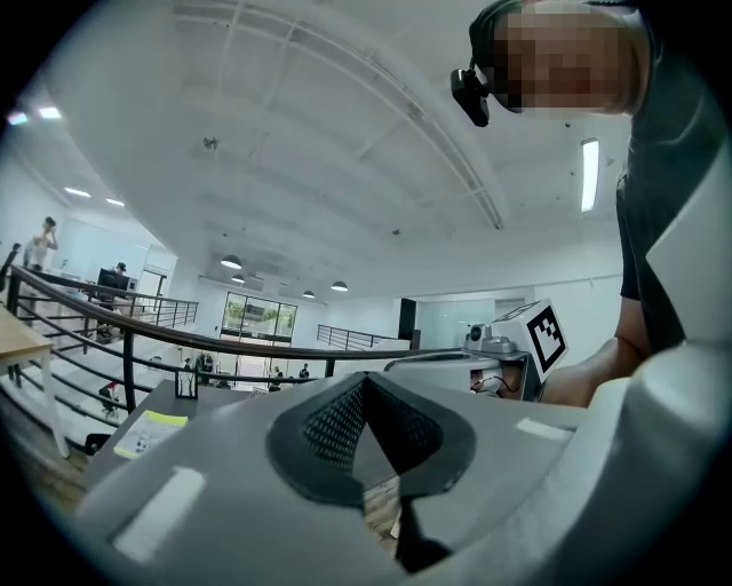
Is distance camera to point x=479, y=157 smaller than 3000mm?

yes

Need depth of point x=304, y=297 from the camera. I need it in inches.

It's 262.2in away.

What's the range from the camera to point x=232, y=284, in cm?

572.1cm from the camera.

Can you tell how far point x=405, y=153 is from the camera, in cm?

207.4cm, roughly.

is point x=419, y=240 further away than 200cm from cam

yes

